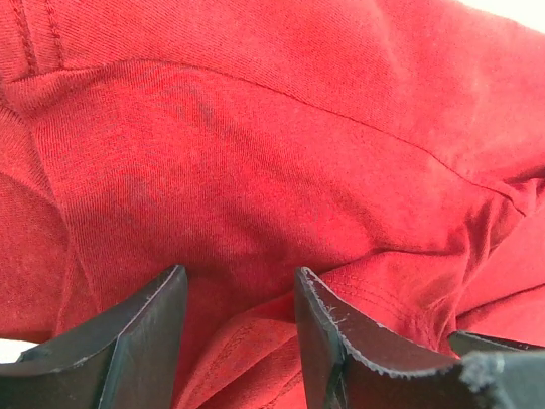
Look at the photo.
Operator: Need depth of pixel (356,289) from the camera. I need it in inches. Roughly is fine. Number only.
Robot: 7
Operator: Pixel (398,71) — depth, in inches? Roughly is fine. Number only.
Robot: 6
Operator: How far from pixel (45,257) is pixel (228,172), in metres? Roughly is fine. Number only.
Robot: 0.07
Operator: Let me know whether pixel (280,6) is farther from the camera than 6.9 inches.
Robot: no
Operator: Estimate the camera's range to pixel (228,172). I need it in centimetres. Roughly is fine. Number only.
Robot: 14
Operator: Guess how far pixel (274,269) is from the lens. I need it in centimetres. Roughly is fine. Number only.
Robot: 16
